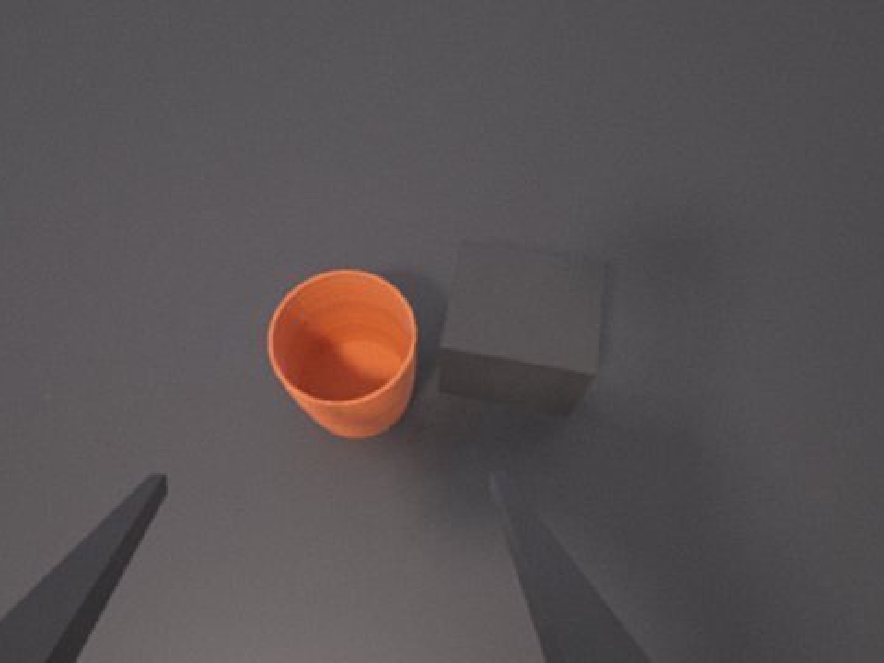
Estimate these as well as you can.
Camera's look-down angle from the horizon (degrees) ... 65 deg
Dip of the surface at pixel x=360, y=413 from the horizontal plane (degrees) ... 89 deg
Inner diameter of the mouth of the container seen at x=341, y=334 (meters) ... 0.063 metres
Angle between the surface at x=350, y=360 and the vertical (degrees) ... 90 deg
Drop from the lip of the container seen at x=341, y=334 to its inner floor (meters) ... 0.067 metres
